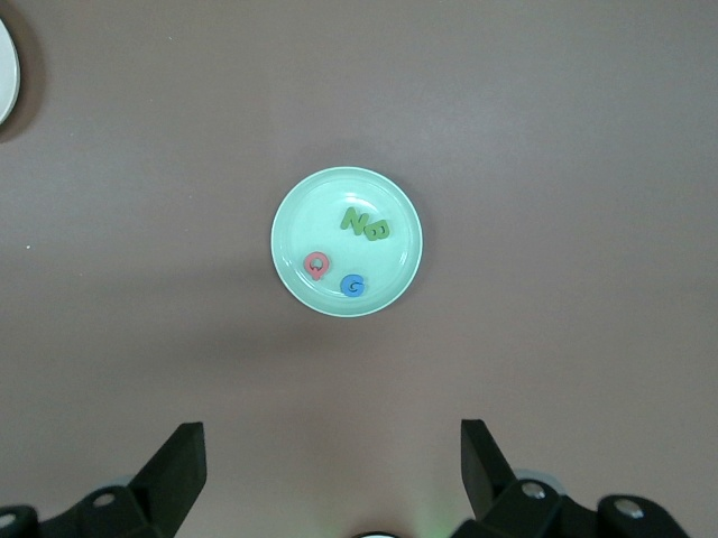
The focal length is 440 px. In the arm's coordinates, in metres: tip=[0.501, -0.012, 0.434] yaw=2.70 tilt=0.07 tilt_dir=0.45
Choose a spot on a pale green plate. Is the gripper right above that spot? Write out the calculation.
Pale green plate: pixel (375, 252)
Where the gripper would land: (364, 261)
Error right in the picture ≈ 0.015 m
Error up in the picture ≈ 0.011 m
Picture right, in the arm's axes = (cos(yaw), sin(yaw)) = (cos(2.70), sin(2.70)) = (-0.904, 0.427)
Picture up, in the arm's axes = (-sin(yaw), cos(yaw)) = (-0.427, -0.904)
Move = error right × picture right + error up × picture up = 0.015 × (-0.904, 0.427) + 0.011 × (-0.427, -0.904) = (-0.018, -0.004) m
Goal = tip + move = (0.501, -0.012) + (-0.018, -0.004) = (0.483, -0.016) m
Length of the move = √((-0.018)² + (-0.004)²) = 0.018 m
Lined up (within 0.02 m)? 0.018 < 0.02, so yes
